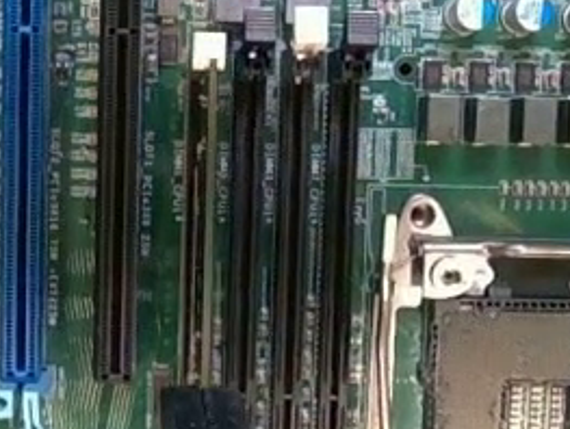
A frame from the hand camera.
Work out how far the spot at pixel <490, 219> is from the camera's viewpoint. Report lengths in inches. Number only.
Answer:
7.9
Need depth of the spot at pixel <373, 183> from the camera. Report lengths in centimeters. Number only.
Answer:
19.5
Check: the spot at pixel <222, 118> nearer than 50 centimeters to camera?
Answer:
Yes
